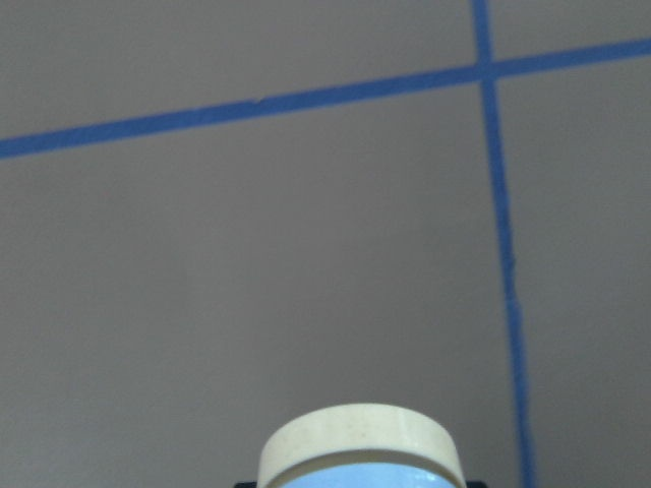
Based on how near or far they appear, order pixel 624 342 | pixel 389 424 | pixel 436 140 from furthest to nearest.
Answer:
pixel 624 342 > pixel 436 140 > pixel 389 424

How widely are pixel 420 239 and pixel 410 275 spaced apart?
0.075ft

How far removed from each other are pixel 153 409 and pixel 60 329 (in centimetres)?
7.0

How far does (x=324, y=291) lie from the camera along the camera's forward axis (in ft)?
0.939

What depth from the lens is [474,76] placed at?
28.3 centimetres

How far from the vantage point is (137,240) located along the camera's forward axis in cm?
26.9

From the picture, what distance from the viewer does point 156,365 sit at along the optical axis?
0.914ft

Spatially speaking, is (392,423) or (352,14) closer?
(392,423)

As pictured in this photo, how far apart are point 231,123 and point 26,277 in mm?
143

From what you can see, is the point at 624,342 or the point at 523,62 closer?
the point at 523,62

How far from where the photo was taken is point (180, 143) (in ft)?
0.873

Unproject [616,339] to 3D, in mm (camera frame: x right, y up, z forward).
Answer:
(195, -62, 314)

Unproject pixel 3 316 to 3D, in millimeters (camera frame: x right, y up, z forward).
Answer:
(-181, -40, 265)

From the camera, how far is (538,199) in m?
0.298

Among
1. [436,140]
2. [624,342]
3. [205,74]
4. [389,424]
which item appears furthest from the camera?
[624,342]

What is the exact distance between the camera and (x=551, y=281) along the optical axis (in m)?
0.305

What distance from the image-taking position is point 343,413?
0.126m

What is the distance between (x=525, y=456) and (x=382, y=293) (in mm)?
152

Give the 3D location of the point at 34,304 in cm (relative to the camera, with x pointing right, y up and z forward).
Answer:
(-16.5, -3.3, 26.6)

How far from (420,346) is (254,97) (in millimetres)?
181

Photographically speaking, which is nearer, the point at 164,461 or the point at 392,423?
the point at 392,423

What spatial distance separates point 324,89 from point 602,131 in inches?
7.00

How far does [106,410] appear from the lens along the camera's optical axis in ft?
0.913
